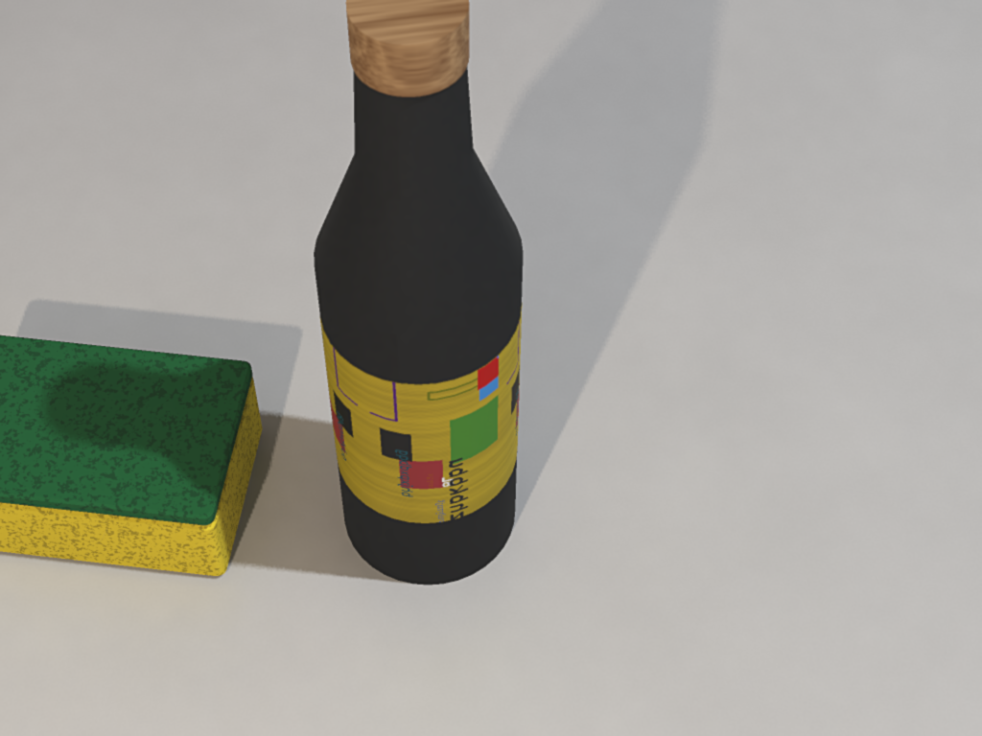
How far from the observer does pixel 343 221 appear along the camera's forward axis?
468 mm

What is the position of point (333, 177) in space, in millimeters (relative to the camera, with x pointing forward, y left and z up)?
(698, 64, 77)

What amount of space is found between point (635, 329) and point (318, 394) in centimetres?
12.2

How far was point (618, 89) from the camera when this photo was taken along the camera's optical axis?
72.9 cm

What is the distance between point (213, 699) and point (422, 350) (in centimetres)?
15.5

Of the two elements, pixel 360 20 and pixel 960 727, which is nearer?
pixel 360 20

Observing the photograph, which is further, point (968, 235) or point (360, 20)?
point (968, 235)

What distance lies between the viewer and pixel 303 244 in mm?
676

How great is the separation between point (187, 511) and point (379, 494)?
0.064 meters

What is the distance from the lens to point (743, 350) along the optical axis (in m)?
0.646

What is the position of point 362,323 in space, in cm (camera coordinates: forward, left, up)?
(47.6, 3.5, 1.2)

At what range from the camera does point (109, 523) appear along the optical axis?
564mm

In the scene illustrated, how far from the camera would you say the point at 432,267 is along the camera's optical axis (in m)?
0.463

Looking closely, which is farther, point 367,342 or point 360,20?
point 367,342

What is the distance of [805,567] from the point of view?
589 millimetres

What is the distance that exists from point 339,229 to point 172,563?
0.165m

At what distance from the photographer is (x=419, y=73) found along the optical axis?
416mm
